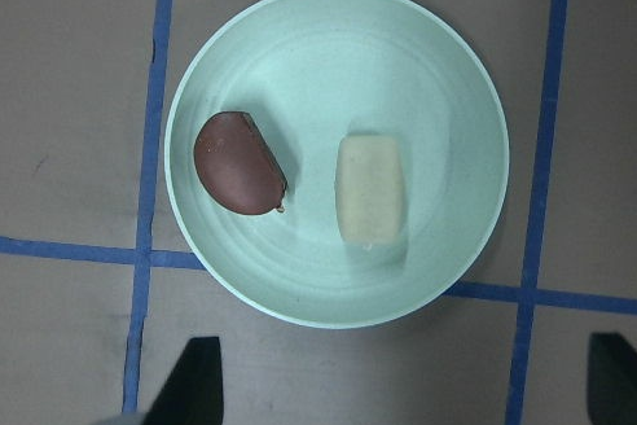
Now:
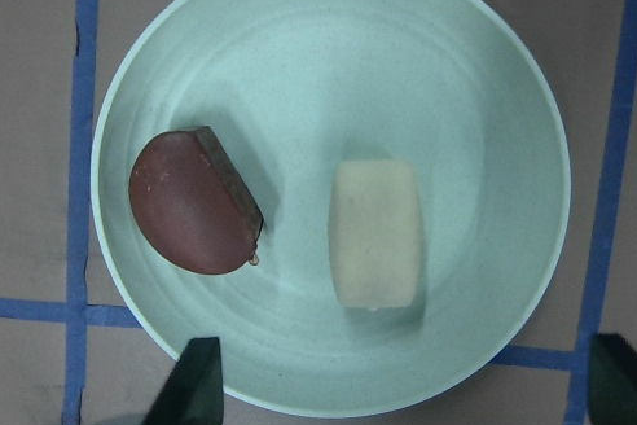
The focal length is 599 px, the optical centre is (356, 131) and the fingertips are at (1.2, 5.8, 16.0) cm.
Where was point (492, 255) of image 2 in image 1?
[456, 210]
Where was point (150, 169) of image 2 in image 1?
[210, 136]
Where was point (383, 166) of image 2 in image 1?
[376, 139]
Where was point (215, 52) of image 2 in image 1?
[254, 59]
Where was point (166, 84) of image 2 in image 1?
[218, 82]
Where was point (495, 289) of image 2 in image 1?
[458, 234]
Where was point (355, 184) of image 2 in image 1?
[355, 149]
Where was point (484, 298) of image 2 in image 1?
[450, 241]
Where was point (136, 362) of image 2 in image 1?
[187, 296]
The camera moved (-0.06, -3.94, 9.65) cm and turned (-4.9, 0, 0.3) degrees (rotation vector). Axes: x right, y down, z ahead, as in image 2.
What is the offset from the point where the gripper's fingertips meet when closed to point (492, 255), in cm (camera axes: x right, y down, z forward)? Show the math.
Same point in image 1: (456, 210)
Lens distortion: small
Without the rotation = (456, 210) rotated by (4.9, 0, -0.3) degrees = (456, 158)
Parallax in y = 158 − 255 = -97 px
Pixels from centre = 158 − 131 = 27 px
Depth = (focal length × move down − pixels from centre × move ahead) ÷ parallax = (599 × (-3.94) − 27 × 9.65) ÷ (-97) = (-2360.06 − 260.55) ÷ (-97) = -2620.61 ÷ (-97) = 27.0 cm
Right of the camera = (x − centre x) × depth ÷ focal length = (492 − 356) × 27.0 ÷ 599 = 6.1 cm
Down from the camera = (y − centre y) × depth ÷ focal length = (255 − 131) × 27.0 ÷ 599 = 5.6 cm
Offset = (right, down, depth) − fingertips = (6.1, 5.6, 27.0) − (1.2, 5.8, 16.0) = (4.9, -0.2, 11.0) cm
Is that point where the fingertips would close? no
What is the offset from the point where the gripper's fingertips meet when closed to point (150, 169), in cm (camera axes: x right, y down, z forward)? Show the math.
Same point in image 1: (210, 136)
Lens distortion: small
Without the rotation = (210, 136) rotated by (4.9, 0, -0.3) degrees = (209, 85)
Parallax in y = 85 − 169 = -84 px
Pixels from centre = 85 − 131 = -46 px
Depth = (focal length × move down − pixels from centre × move ahead) ÷ parallax = (599 × (-3.94) − (-46) × 9.65) ÷ (-84) = (-2360.06 − (-443.9)) ÷ (-84) = -1916.16 ÷ (-84) = 22.8 cm
Right of the camera = (x − centre x) × depth ÷ focal length = (150 − 356) × 22.8 ÷ 599 = -7.8 cm
Down from the camera = (y − centre y) × depth ÷ focal length = (169 − 131) × 22.8 ÷ 599 = 1.4 cm
Offset = (right, down, depth) − fingertips = (-7.8, 1.4, 22.8) − (1.2, 5.8, 16.0) = (-9.0, -4.4, 6.8) cm
Is that point where the fingertips would close? no
